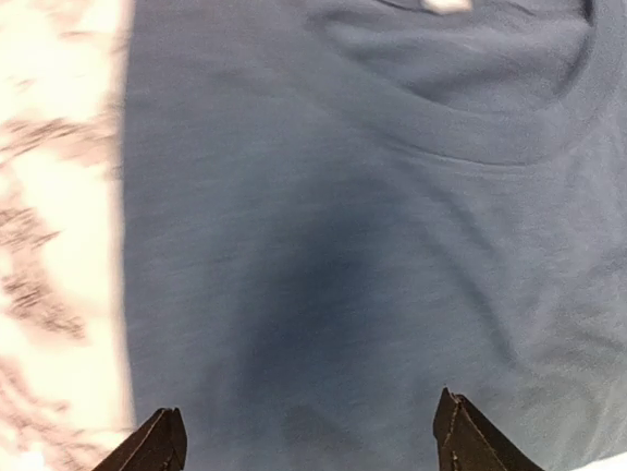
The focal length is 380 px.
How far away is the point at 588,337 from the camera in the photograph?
0.141 m

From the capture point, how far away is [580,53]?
0.141m

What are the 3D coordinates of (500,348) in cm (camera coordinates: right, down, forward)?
(8.1, 4.8, 14.4)

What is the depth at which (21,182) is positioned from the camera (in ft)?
0.524

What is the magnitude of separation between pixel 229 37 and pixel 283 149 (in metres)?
0.061

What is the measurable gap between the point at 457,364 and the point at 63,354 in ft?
0.627

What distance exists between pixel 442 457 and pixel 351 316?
0.236ft

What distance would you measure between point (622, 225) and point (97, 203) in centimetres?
25.2

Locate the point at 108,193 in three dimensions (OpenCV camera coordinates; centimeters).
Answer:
(-9.5, -2.0, 15.6)

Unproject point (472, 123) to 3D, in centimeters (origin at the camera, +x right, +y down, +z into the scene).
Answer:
(6.8, -4.7, 14.5)

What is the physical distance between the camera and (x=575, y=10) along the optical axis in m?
0.140

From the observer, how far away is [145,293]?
0.154 meters

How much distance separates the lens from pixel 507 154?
14.4 centimetres

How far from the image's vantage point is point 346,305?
14.9cm

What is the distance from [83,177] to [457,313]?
182mm

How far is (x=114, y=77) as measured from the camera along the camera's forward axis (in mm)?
156

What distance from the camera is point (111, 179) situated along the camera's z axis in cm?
15.5

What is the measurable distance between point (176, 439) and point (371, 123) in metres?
0.132
